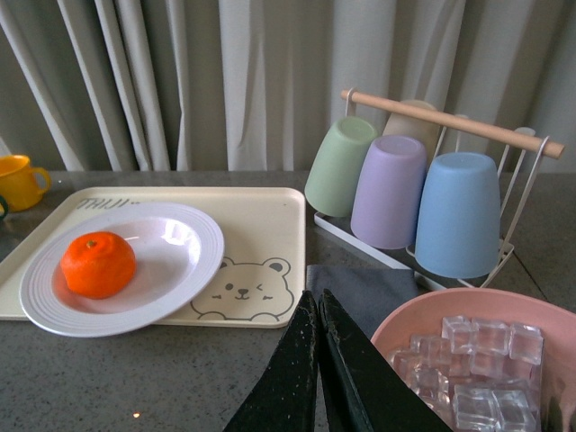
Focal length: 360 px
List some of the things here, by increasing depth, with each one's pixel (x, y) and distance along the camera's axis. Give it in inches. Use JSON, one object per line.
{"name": "clear ice cube", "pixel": [515, 415], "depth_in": 8.9}
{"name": "clear ice cube", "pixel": [472, 407], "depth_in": 9.2}
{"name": "clear ice cube", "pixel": [425, 381], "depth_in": 9.9}
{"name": "clear ice cube", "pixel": [526, 342], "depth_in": 10.2}
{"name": "clear ice cube", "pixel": [404, 361], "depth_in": 10.3}
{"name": "clear ice cube", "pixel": [489, 364], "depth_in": 10.5}
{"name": "clear ice cube", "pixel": [434, 350], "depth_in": 10.5}
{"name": "clear ice cube", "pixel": [458, 329], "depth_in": 10.6}
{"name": "pink bowl", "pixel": [424, 313], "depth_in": 10.7}
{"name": "blue cup", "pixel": [458, 227], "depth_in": 12.5}
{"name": "white cup rack", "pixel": [524, 139], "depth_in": 12.8}
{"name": "purple cup", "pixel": [386, 205], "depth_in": 13.9}
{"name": "orange tangerine", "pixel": [96, 265], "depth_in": 14.3}
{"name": "dark gray cloth", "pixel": [368, 296], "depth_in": 14.7}
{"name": "green cup", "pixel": [330, 186], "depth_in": 16.3}
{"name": "cream bear tray", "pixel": [259, 282], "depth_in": 16.4}
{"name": "beige cup", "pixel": [427, 133], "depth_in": 16.6}
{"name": "white plate", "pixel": [179, 248], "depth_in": 17.9}
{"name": "green cup", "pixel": [4, 207], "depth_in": 20.8}
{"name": "yellow mug", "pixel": [22, 185], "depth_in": 21.6}

